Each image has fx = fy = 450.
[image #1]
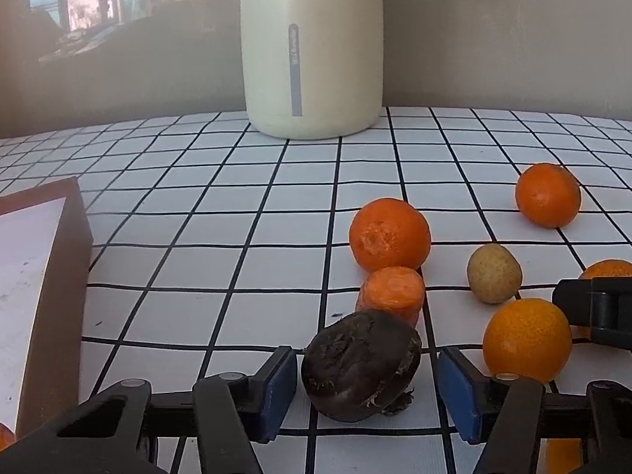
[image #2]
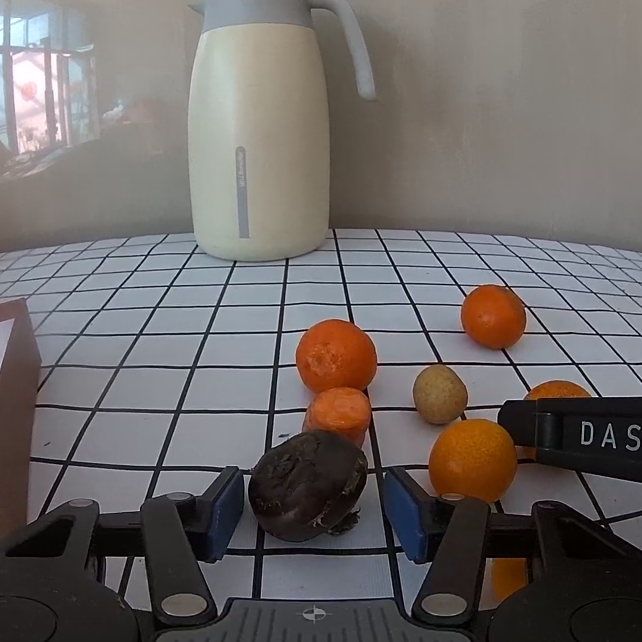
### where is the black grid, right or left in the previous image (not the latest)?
left

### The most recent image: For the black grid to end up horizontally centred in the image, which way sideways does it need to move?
right

